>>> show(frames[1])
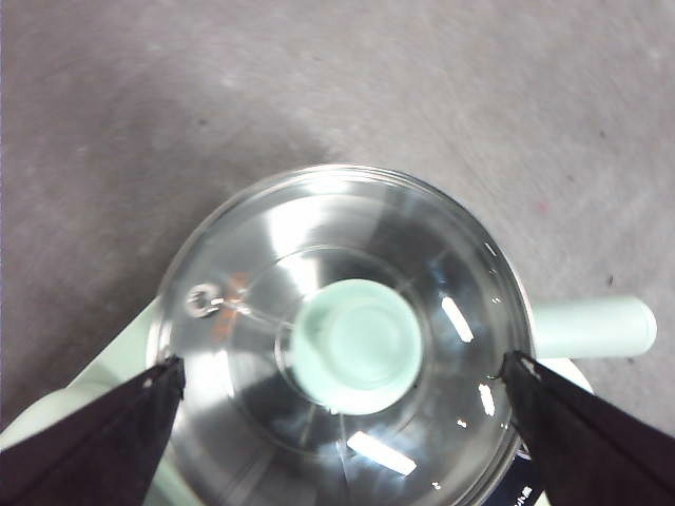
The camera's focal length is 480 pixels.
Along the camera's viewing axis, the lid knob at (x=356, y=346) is 6.1 inches out.
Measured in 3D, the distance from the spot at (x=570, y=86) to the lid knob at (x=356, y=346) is 14.1 inches.
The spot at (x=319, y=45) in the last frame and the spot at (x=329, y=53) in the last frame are 0.4 inches apart.
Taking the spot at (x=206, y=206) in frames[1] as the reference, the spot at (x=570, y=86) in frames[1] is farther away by 2.4 inches.
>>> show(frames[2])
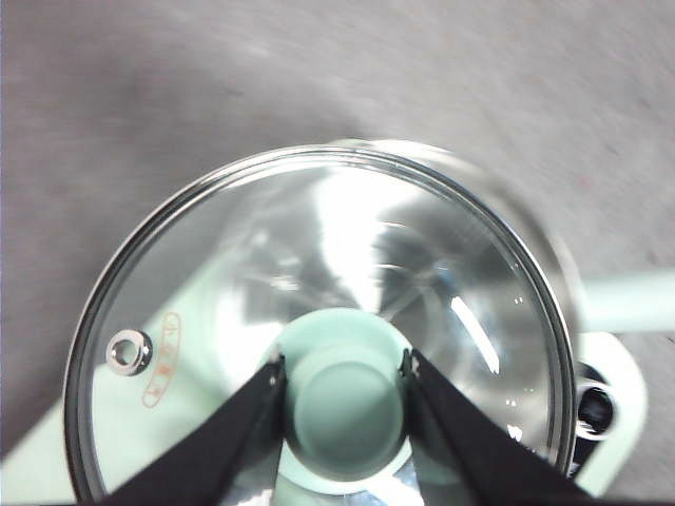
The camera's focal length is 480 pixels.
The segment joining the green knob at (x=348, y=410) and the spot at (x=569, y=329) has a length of 5.1 inches.
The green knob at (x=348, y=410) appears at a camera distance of 4.1 inches.
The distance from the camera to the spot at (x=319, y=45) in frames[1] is 15.2 inches.
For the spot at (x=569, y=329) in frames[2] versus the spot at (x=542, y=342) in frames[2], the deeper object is the spot at (x=569, y=329) in frames[2].
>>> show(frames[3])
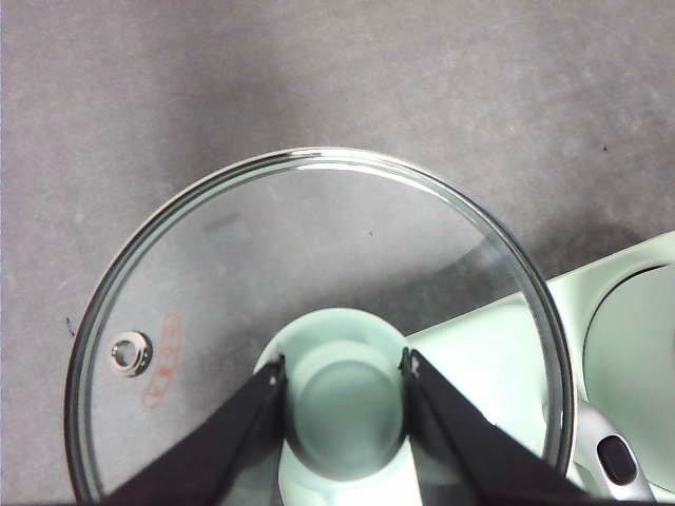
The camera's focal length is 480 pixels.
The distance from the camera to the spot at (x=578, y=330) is 12.9 inches.
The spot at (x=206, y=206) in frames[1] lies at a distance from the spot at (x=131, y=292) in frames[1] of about 3.1 inches.
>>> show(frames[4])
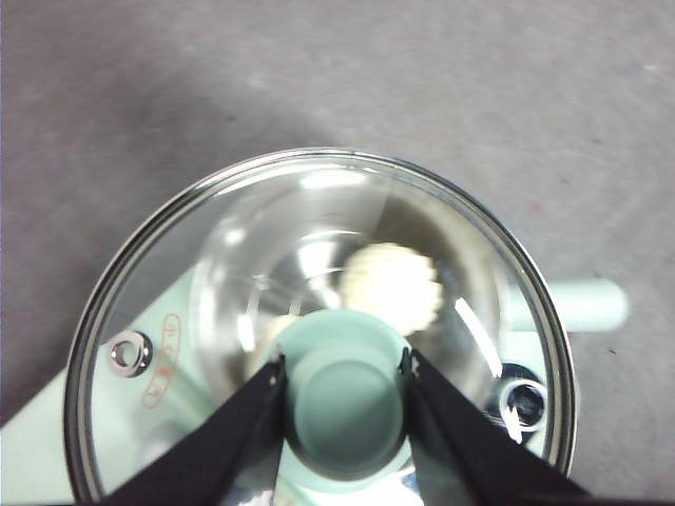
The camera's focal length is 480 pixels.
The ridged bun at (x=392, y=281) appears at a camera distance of 7.2 inches.
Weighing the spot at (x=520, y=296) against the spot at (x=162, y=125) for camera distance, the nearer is the spot at (x=520, y=296).
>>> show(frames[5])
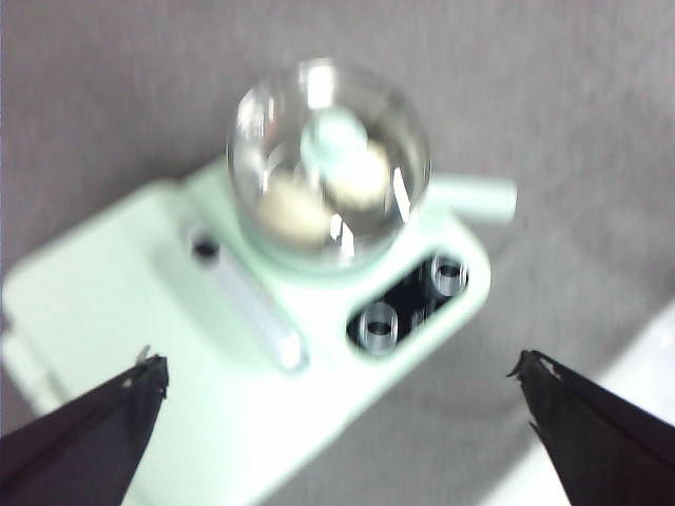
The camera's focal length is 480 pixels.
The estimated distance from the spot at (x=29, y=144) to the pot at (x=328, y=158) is 13.9 inches.
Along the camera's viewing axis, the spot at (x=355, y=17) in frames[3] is 16.8 inches out.
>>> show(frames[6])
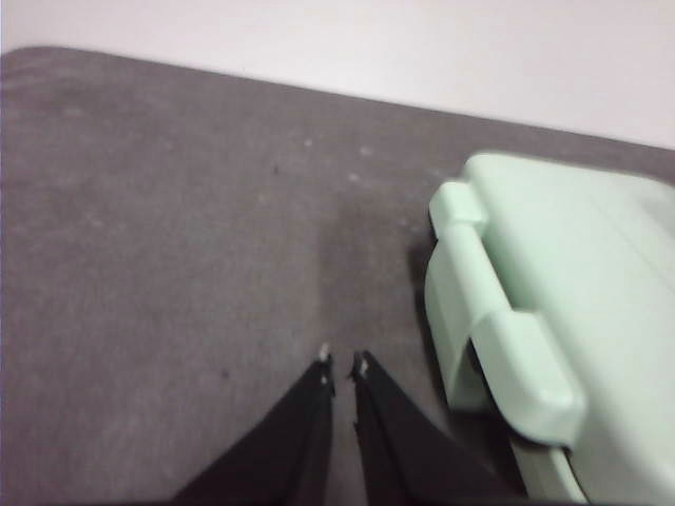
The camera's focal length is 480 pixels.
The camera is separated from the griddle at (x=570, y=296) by 8.4 inches.
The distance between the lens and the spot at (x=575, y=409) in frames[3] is 5.9 inches.
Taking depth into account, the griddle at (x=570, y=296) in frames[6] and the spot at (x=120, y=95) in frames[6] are 19.7 inches apart.
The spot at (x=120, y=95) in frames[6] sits 20.6 inches from the camera.
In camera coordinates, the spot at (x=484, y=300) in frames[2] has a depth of 6.5 inches.
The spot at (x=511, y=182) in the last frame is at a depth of 12.0 inches.
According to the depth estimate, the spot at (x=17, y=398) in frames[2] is 12.1 inches from the camera.
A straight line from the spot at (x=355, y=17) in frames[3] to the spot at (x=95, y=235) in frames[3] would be 11.2 inches long.
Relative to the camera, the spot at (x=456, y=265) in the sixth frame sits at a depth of 10.1 inches.
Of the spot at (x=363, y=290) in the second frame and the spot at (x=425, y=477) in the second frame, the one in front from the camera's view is the spot at (x=425, y=477) in the second frame.
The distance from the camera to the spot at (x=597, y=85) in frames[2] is 15.2 inches.
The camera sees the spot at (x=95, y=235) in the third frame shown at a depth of 14.3 inches.
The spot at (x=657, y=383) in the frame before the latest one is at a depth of 19.5 inches.
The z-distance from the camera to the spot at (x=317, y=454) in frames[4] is 3.9 inches.
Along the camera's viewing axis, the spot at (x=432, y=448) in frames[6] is 3.1 inches out.
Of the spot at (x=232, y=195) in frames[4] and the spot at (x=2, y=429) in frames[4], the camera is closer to the spot at (x=232, y=195) in frames[4].
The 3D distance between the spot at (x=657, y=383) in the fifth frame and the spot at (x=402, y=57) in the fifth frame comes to 18.0 inches.
